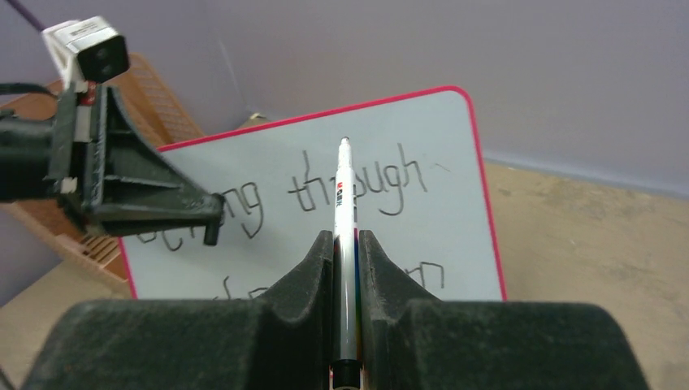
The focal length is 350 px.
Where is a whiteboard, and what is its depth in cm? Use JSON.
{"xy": [266, 164], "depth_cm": 38.5}
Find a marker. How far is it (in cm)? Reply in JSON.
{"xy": [345, 259], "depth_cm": 10.8}
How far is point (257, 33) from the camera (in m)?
0.807
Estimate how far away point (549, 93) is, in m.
0.565
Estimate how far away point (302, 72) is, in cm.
81.3
